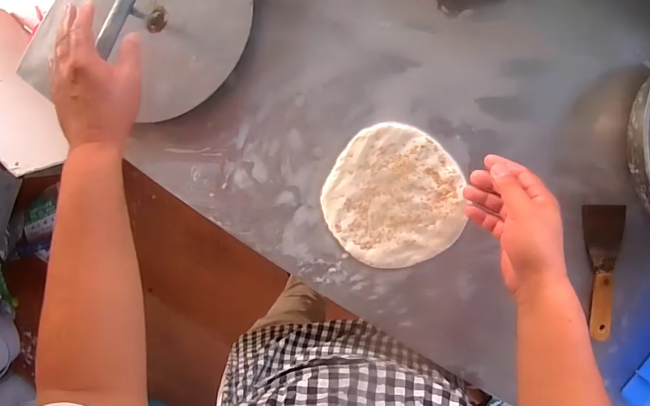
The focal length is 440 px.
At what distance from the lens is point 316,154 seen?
1.699 feet

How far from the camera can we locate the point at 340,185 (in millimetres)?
514

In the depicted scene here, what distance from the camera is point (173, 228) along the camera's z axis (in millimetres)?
1475

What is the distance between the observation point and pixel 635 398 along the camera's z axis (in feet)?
1.562

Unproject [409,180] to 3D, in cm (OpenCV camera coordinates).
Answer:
(9.8, -2.7, 50.5)

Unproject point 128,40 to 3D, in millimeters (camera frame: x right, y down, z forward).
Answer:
(-199, -164, 388)

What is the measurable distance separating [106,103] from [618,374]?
0.755 m

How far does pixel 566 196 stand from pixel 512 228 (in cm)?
19.3

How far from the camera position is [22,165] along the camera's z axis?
0.810m

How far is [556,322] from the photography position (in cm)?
33.8

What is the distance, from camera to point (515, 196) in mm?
384

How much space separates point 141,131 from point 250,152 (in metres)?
0.152

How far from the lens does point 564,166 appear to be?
1.649 feet

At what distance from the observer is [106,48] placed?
1.355ft

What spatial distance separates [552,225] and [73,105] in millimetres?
456

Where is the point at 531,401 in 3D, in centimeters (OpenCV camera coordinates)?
(19.0, 18.4, 34.6)
